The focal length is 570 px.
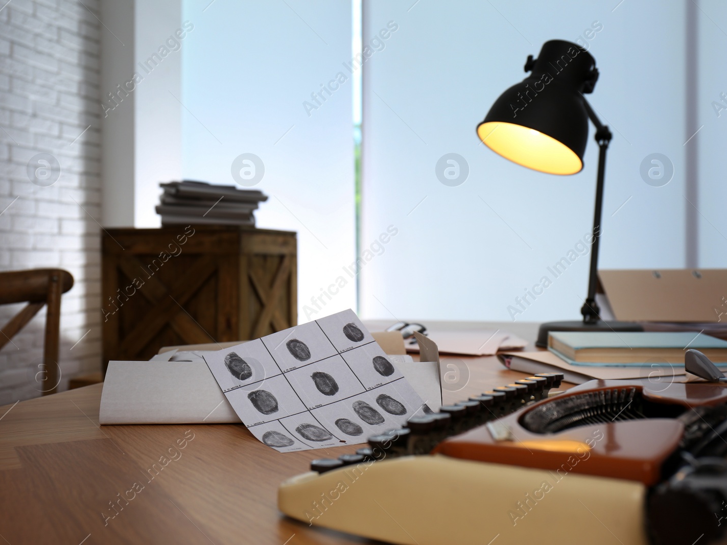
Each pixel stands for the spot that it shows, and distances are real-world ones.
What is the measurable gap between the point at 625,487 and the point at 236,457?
0.99ft

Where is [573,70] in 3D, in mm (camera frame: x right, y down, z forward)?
(403, -389, 1110)

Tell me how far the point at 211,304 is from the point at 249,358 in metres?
1.57

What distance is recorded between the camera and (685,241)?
288cm

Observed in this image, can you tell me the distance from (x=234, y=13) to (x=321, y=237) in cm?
137

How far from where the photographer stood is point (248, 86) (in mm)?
3261

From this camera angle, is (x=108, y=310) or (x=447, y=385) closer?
(x=447, y=385)

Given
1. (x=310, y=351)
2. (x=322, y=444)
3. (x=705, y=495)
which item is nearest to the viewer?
(x=705, y=495)

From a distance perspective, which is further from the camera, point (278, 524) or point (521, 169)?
point (521, 169)

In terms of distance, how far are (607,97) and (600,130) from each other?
185 centimetres

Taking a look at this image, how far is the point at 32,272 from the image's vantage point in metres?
1.35

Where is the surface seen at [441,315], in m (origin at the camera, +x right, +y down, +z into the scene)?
(0.43, 0.24, 3.20)

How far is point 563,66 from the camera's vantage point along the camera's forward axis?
1097 mm

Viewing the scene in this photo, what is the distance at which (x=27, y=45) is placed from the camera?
2.47 m

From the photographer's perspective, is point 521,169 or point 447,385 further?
point 521,169

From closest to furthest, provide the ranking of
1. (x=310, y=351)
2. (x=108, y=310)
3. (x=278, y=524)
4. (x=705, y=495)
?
(x=705, y=495), (x=278, y=524), (x=310, y=351), (x=108, y=310)

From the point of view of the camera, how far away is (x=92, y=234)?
281cm

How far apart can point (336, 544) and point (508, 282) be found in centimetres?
287

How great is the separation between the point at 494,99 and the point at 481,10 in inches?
19.1

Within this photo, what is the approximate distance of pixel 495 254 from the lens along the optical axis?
3089 millimetres

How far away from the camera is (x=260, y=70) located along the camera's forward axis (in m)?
3.29

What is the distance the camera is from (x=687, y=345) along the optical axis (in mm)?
824

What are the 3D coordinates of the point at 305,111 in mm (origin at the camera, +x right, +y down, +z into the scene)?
(-338, -943, 3337)
